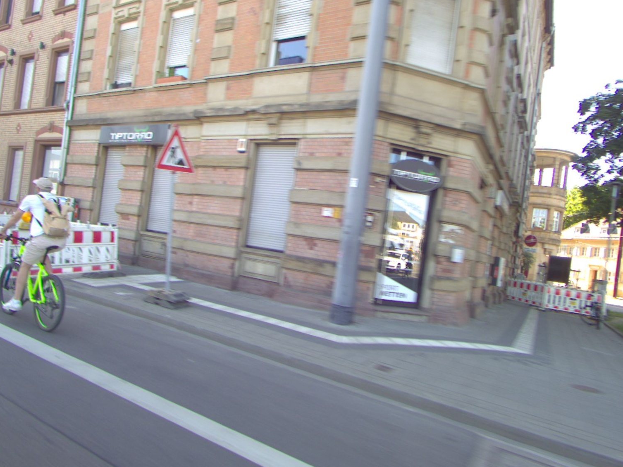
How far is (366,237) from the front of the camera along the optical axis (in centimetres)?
794

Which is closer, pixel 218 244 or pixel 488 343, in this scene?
pixel 488 343

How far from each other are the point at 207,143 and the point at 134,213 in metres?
3.13

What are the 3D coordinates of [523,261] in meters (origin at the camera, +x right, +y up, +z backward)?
(15.46, -1.99, -29.81)

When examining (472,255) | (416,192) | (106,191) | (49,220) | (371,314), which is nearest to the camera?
(49,220)

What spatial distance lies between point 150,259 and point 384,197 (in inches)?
266

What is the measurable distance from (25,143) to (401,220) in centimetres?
1552

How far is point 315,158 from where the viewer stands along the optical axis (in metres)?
8.44

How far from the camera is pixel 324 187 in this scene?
834 centimetres

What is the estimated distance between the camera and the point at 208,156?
990 centimetres

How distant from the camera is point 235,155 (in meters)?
9.57

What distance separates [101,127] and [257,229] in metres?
6.63

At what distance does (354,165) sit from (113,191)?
8690 millimetres

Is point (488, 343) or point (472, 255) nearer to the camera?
point (488, 343)

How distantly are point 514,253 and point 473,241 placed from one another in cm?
1447

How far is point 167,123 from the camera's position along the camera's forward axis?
435 inches

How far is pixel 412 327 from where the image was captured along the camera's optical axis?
765 cm

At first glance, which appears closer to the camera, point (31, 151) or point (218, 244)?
point (218, 244)

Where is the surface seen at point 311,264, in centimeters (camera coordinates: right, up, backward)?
(1, -61, -826)

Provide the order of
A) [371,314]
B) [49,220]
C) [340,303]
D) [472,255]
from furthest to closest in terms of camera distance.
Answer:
1. [472,255]
2. [371,314]
3. [340,303]
4. [49,220]

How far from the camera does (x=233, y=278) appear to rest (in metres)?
9.31

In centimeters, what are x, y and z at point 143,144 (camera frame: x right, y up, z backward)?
(-464, 238, -1133)

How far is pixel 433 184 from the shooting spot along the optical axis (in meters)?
8.36
